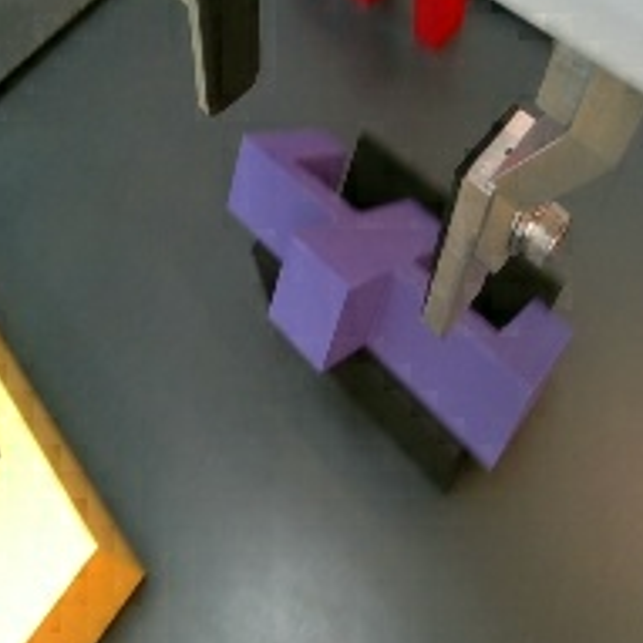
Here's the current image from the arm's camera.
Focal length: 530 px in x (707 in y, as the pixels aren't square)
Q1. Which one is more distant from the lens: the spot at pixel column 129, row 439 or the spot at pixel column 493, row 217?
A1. the spot at pixel column 129, row 439

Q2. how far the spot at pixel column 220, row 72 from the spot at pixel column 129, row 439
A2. around 0.182 m

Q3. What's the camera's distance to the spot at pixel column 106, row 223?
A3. around 0.340 m

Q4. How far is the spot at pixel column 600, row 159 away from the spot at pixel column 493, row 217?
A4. around 0.021 m

